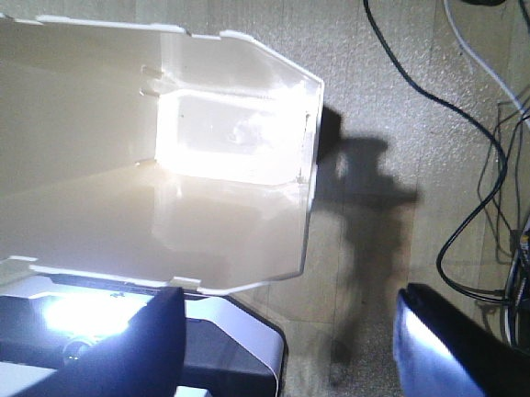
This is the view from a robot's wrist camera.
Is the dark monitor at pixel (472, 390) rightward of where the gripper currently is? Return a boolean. true
